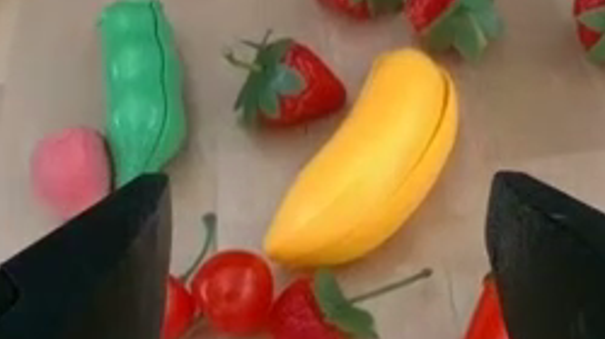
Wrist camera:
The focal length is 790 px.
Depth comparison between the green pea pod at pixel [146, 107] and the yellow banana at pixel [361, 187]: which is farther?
green pea pod

